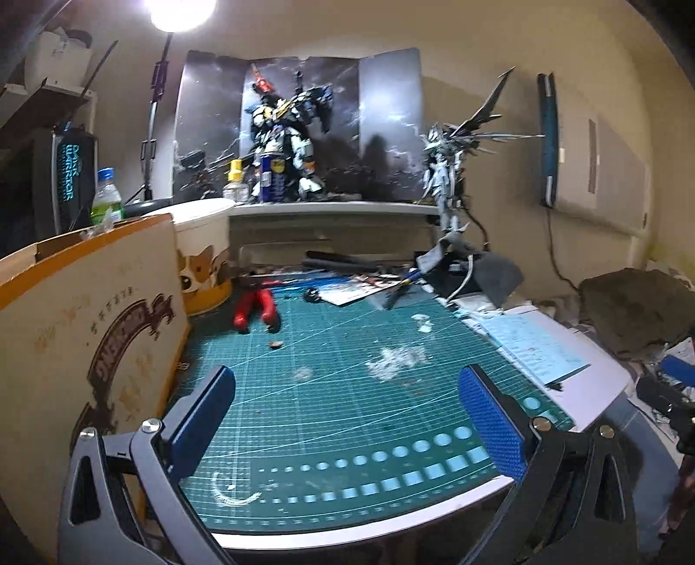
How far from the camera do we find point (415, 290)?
0.453m

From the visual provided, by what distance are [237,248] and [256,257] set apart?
0.046m

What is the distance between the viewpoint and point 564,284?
0.901 metres

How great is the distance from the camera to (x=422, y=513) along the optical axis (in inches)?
4.62

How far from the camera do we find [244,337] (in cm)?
30.2

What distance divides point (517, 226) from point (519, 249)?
8.4cm

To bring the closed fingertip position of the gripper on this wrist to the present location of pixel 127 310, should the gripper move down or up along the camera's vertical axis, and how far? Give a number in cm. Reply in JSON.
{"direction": "up", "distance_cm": 2.1}

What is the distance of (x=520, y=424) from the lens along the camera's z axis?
0.212ft

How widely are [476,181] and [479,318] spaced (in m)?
0.497

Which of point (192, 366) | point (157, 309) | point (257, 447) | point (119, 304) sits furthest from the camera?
point (192, 366)

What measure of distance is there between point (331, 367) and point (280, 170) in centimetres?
34.3

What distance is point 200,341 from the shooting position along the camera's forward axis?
0.287 m

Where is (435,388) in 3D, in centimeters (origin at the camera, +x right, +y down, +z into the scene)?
(8.3, 9.0, 22.9)

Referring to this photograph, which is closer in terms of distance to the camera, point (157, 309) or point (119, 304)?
point (119, 304)

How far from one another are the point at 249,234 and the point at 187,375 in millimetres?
368

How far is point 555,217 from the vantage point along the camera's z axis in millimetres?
764

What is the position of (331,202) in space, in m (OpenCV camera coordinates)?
(-0.028, -0.160, 0.466)

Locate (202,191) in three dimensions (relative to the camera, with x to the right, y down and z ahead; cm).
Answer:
(-27.5, -19.0, 43.5)

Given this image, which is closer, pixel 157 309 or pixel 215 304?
pixel 157 309

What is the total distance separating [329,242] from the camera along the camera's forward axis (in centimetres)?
57.7

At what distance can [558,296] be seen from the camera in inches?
35.46

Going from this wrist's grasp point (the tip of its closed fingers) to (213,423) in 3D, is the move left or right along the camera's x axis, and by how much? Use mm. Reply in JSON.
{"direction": "left", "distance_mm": 50}

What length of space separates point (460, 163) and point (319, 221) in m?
0.314

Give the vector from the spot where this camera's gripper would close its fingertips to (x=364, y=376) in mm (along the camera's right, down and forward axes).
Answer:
(18, 46, 118)

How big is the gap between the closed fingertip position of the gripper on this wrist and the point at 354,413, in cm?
9.6

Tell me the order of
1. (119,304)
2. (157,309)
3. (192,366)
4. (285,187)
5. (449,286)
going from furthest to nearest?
(285,187), (449,286), (192,366), (157,309), (119,304)
